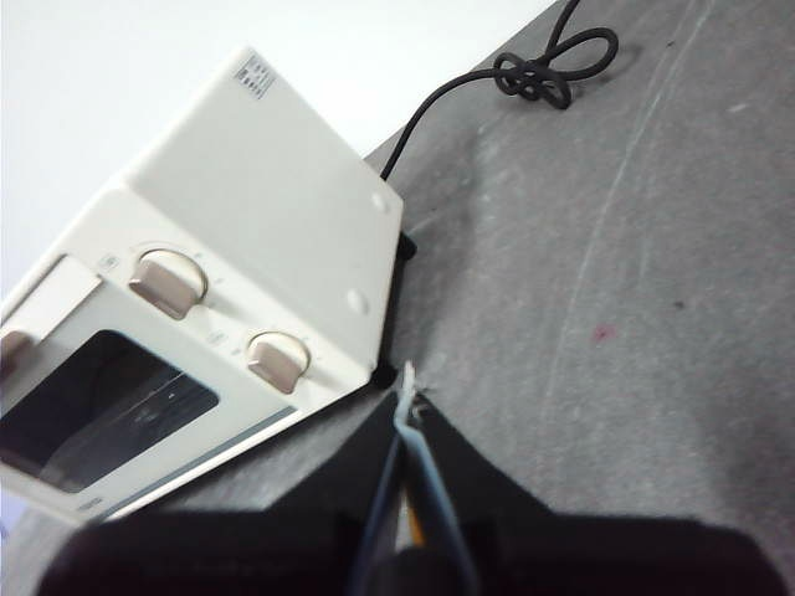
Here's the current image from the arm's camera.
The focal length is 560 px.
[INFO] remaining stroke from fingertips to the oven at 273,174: 24.2 centimeters.
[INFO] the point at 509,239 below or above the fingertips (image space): Above.
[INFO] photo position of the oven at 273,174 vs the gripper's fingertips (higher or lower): Higher.
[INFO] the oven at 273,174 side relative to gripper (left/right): Left.
